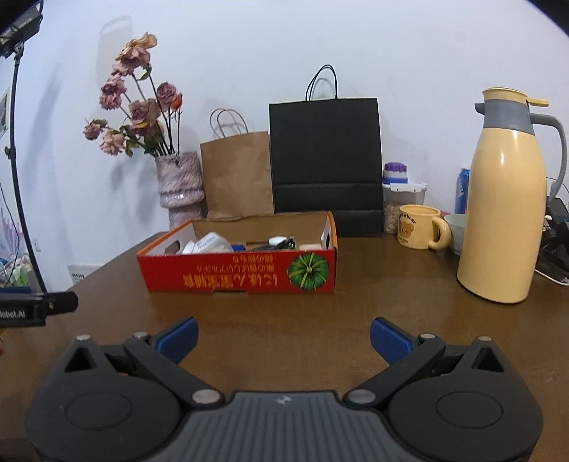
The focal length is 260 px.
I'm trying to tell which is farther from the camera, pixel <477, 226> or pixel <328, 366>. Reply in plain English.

Pixel <477, 226> is further.

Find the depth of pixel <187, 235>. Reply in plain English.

About 579 mm from the camera.

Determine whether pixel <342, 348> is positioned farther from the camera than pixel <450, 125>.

No

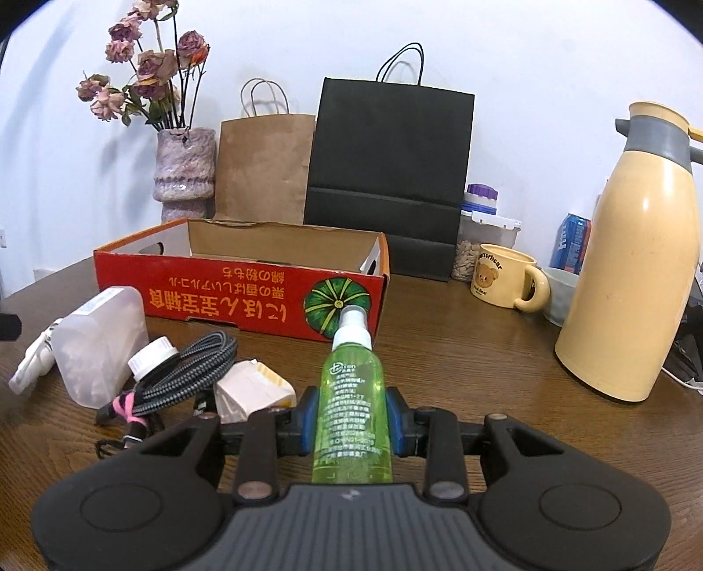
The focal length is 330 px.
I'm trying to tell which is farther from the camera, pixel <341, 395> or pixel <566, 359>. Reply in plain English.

Pixel <566, 359> is further.

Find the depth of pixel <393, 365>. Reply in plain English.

About 286 mm from the camera.

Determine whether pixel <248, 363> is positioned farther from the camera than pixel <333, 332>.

No

